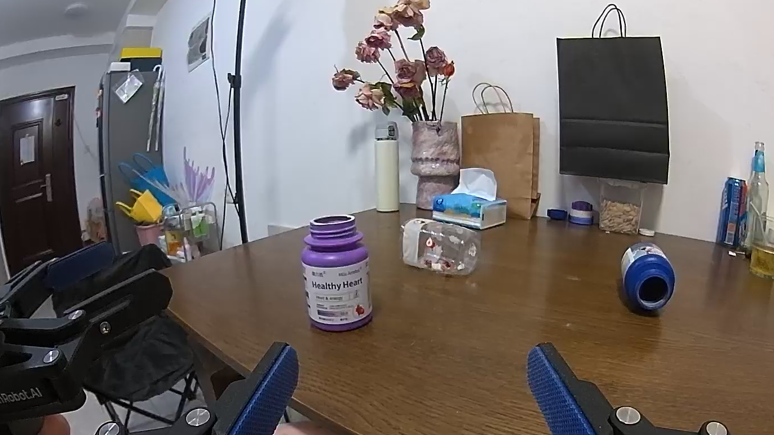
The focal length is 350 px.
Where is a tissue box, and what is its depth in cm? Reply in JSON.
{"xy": [467, 210], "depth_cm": 70.6}
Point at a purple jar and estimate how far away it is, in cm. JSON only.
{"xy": [335, 256], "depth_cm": 29.0}
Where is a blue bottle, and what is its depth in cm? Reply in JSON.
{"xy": [648, 276], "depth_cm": 29.6}
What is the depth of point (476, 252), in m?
0.45
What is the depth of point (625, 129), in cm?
59.2
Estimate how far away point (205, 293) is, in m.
0.39
